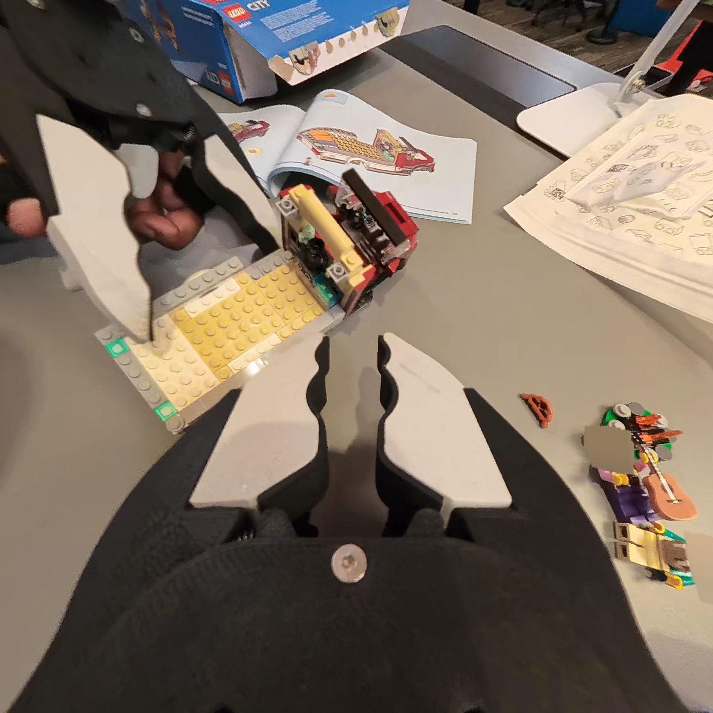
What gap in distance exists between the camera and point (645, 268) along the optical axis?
202mm

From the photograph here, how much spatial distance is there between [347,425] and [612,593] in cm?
13.3

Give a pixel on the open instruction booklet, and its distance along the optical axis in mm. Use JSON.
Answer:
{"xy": [366, 150], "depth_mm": 273}

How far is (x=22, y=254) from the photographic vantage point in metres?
0.244

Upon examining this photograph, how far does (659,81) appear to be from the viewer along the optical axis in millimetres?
1414

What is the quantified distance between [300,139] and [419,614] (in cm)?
31.8

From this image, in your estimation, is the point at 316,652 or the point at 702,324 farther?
the point at 702,324

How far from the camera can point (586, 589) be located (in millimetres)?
50

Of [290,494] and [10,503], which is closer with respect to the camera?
[290,494]

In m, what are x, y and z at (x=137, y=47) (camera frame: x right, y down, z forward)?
(-0.109, -0.154, 0.149)

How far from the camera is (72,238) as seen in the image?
11.9 cm

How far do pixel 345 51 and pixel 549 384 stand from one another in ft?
1.311

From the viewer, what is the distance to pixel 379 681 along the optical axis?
0.038 metres

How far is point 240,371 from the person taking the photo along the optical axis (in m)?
0.164

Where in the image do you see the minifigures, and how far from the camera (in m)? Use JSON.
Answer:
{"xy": [648, 482], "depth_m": 0.138}

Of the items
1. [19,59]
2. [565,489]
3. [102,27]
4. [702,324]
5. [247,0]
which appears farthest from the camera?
[247,0]

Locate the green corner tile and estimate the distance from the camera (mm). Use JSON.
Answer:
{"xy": [116, 347], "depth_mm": 156}

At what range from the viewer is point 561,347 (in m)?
0.194

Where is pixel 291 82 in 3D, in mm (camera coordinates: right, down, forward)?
(-66, -278, 303)

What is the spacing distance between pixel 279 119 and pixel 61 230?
0.861 ft
